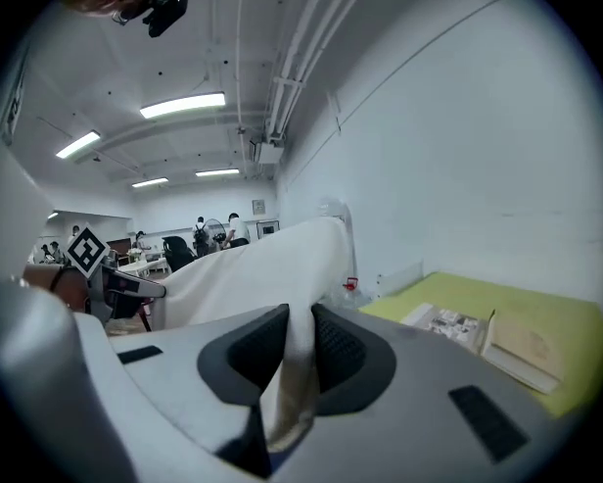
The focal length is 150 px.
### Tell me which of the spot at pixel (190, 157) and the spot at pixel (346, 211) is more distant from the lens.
The spot at pixel (190, 157).

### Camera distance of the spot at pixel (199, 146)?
~305 cm.

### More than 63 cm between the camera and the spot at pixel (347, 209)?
Yes.

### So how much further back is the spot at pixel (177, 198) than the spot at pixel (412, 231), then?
~362 cm.

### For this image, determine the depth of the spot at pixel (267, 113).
~215 cm.

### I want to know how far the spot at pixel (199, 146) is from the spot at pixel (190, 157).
~69 cm.

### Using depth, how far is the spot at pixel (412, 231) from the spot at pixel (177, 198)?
~674 cm.

